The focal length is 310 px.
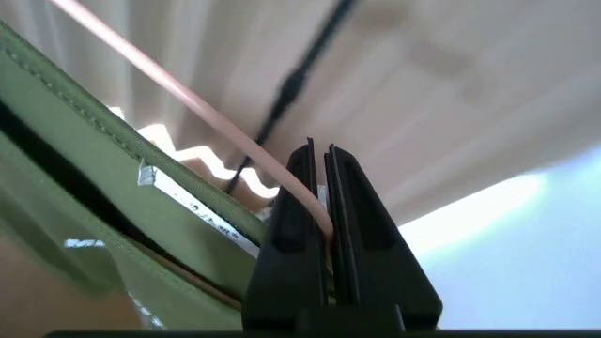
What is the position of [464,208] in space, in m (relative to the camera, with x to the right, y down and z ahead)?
(0.541, 0.123, 1.004)

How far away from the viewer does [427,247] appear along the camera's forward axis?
107.2cm

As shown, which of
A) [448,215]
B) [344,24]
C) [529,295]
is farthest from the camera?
[448,215]

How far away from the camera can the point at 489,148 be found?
818 mm

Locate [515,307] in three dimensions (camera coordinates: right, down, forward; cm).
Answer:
(56.8, 36.0, 80.1)

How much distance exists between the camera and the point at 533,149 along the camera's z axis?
780mm

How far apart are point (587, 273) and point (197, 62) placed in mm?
1071

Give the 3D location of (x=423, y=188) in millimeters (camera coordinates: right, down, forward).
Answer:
(420, 57, 1038)

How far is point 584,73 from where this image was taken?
604 mm

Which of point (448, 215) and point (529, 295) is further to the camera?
point (448, 215)

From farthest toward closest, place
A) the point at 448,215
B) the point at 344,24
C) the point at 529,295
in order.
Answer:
the point at 448,215, the point at 529,295, the point at 344,24

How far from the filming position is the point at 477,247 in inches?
36.67

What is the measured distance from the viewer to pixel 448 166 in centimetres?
91.3

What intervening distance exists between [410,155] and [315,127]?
0.974 ft

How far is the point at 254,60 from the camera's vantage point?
28.68 inches

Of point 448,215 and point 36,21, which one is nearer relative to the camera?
point 36,21

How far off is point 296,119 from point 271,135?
0.119 meters

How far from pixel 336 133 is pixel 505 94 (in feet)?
1.375

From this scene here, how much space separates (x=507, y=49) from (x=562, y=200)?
0.454m

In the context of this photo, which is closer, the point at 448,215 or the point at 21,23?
the point at 21,23

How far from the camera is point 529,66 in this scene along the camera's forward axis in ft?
2.007

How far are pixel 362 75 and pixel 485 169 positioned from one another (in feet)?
1.587

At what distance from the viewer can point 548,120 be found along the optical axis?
70.5 cm
